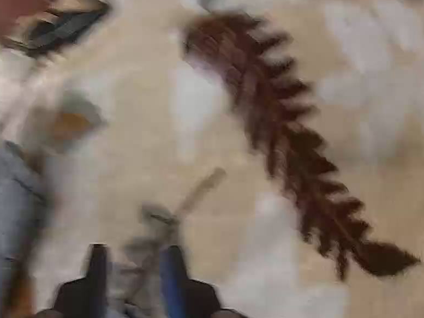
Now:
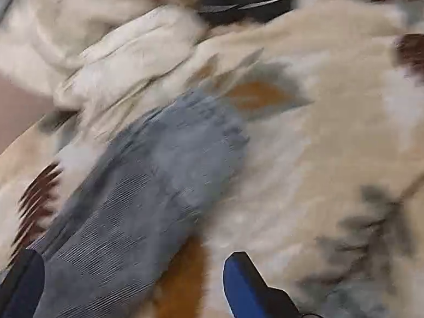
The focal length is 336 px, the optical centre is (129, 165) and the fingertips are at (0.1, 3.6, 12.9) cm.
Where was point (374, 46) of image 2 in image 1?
[166, 43]
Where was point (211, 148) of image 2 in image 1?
[15, 197]
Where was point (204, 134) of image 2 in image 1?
[9, 185]
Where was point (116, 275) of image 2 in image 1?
out of view
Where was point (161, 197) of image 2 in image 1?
out of view
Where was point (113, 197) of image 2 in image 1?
out of view
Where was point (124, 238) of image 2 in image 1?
out of view
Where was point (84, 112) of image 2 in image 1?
out of view
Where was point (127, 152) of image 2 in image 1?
out of view
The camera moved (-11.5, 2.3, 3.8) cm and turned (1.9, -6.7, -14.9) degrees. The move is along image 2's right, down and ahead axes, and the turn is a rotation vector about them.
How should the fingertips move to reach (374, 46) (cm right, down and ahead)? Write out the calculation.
Match in image 1: (166, 43)
Lens distortion: too large to triangulate
Depth ≈ 20.0 cm
Right of the camera ≈ 19.3 cm
Down from the camera ≈ -9.4 cm
From the fingertips = (right, down, depth) - fingertips = (19.3, -9.4, 20.0) - (0.1, 3.6, 12.9) = (19.2, -13.0, 7.1) cm
Between the fingers? no
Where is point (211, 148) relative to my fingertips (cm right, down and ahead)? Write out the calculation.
Match in image 1: (15, 197)
Lens distortion: small
Corrected for the turn = (15, 197) rotated by (-1.9, 6.7, 14.9) degrees = (51, 182)
Parallax in x = 51 - 211 = -160 px
Pixels from centre = 51 - 129 = -78 px
Depth = (focal length * move right - pixels from centre * move ahead) / parallax = (336 * (-11.5) - (-78) * 3.8) / (-160) = (-3864 - (-296.4)) / (-160) = -3567.6 / (-160) = 22.3 cm
Right of the camera = (x - centre x) * depth / focal length = (211 - 129) * 22.3 / 336 = 5.4 cm
Down from the camera = (y - centre y) * depth / focal length = (148 - 165) * 22.3 / 336 = -1.1 cm
From the fingertips = (right, down, depth) - fingertips = (5.4, -1.1, 22.3) - (0.1, 3.6, 12.9) = (5.3, -4.7, 9.4) cm
Between the fingers? no
